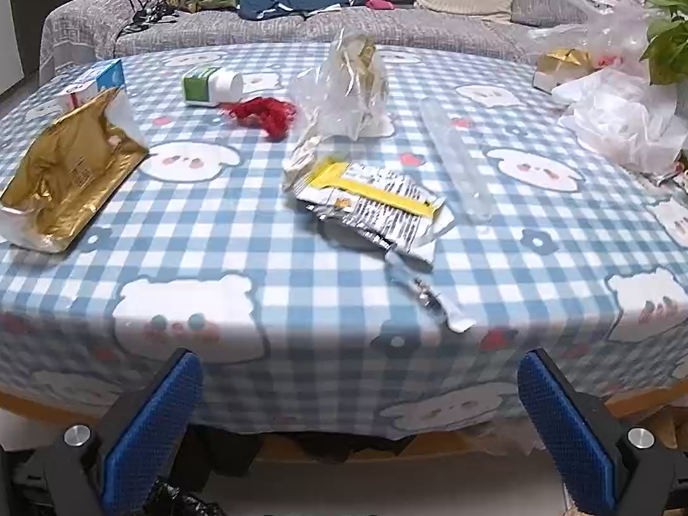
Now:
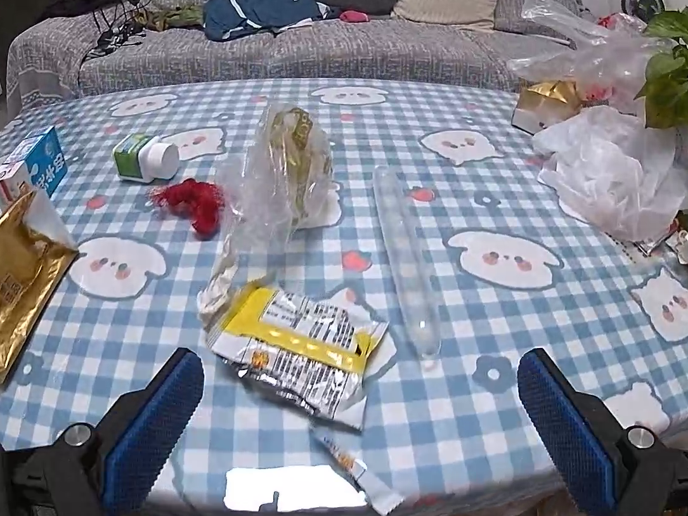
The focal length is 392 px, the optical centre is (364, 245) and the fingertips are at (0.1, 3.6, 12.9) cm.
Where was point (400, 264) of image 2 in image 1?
[450, 163]
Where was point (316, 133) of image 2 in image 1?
[377, 59]
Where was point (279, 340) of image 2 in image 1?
[360, 189]
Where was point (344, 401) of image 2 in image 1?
[418, 239]
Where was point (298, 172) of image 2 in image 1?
[366, 81]
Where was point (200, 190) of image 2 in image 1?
[270, 104]
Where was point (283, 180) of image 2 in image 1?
[355, 82]
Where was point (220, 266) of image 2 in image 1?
[306, 137]
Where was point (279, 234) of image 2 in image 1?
[353, 122]
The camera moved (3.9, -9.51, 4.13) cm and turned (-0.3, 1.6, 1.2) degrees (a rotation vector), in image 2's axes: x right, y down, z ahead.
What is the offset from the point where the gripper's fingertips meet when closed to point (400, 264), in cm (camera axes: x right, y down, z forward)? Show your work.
In image 1: (450, 163)
Lens distortion: small
Corrected for the turn = (450, 163) rotated by (0.3, -1.6, -1.2) degrees = (437, 160)
Disparity in y = 160 - 264 = -104 px
Pixels from centre = 160 - 245 = -85 px
Depth = (focal length · move down - pixels from centre · move ahead) / disparity = (392 · (-9.51) - (-85) · 4.13) / (-104) = (-3727.92 - (-351.05)) / (-104) = -3376.87 / (-104) = 32.5 cm
Right of the camera = (x - centre x) · depth / focal length = (400 - 364) · 32.5 / 392 = 3.0 cm
Down from the camera = (y - centre y) · depth / focal length = (264 - 245) · 32.5 / 392 = 1.6 cm
Offset = (right, down, depth) - fingertips = (3.0, 1.6, 32.5) - (0.1, 3.6, 12.9) = (2.9, -2.0, 19.6) cm
Between the fingers? no
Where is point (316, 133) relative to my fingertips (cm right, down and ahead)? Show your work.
In image 1: (377, 59)
Lens distortion: too large to triangulate
Depth ≈ 31.4 cm
Right of the camera ≈ -4.0 cm
Down from the camera ≈ -9.3 cm
Offset = (right, down, depth) - fingertips = (-4.0, -9.3, 31.4) - (0.1, 3.6, 12.9) = (-4.1, -12.9, 18.5) cm
Between the fingers? no
